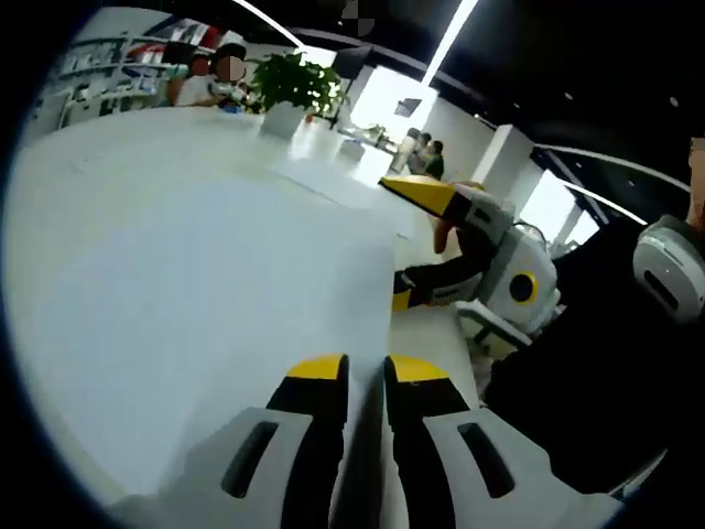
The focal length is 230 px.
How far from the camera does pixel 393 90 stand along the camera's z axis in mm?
4536

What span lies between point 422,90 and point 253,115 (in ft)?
16.76

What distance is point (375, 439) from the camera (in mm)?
94

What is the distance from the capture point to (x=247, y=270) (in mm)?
156

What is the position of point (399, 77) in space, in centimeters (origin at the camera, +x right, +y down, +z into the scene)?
(85.3, -435.1, 435.2)

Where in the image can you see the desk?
(331,154)

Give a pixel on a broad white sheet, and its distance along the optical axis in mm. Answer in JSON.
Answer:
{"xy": [198, 298], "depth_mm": 119}

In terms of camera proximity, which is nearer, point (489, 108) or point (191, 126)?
point (191, 126)

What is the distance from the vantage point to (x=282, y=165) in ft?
1.40

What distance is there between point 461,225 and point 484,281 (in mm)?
69

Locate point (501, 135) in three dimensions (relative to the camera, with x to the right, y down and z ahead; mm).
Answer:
(3289, -2937, 4290)

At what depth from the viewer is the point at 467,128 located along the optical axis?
4.86 metres

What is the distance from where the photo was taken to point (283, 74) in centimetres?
54.0

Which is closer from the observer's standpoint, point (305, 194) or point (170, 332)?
point (170, 332)

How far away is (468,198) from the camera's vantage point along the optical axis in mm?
150

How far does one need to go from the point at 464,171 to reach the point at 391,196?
5.76 metres

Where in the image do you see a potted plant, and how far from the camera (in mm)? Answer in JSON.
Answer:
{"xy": [290, 83], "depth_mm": 570}

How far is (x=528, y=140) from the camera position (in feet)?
12.84

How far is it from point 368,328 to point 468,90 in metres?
5.71
